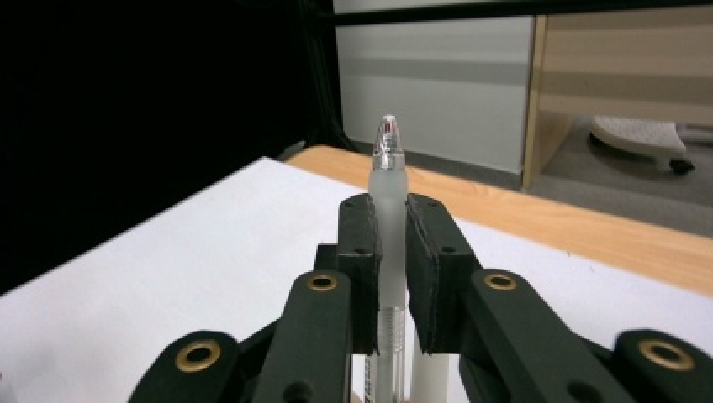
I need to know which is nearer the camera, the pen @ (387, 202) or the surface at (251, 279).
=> pen @ (387, 202)
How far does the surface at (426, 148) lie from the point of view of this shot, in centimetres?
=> 159.5
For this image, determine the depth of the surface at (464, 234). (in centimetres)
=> 32.6
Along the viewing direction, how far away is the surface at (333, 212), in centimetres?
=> 38.9
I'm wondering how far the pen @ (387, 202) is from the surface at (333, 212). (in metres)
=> 0.301
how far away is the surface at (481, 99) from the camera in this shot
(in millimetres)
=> 1341
